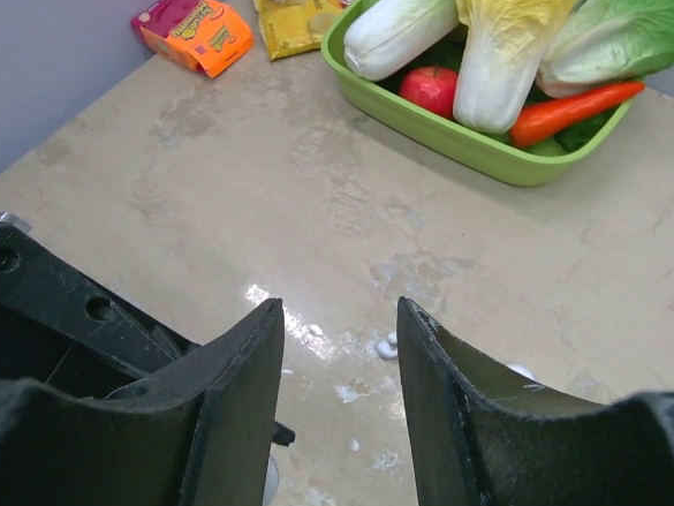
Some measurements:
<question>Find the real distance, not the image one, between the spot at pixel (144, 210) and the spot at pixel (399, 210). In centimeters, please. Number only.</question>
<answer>31.4</answer>
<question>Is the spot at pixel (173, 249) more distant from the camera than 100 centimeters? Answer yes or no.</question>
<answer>no</answer>
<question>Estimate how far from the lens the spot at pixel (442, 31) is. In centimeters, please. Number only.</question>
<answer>50.9</answer>
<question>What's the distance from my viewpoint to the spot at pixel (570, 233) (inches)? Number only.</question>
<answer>19.8</answer>
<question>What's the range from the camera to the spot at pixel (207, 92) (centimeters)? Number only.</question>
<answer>65.3</answer>
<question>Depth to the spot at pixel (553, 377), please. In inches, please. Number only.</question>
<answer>17.0</answer>
